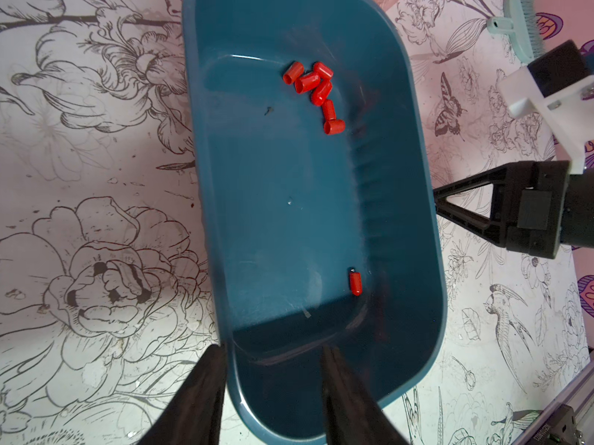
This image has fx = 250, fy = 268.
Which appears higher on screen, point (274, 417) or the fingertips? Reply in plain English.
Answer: In the photo, the fingertips appear higher than point (274, 417).
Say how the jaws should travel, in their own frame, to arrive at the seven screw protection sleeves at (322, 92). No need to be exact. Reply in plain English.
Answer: That's 4 cm right, 8 cm up and 17 cm forward.
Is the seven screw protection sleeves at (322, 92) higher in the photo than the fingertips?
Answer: Yes.
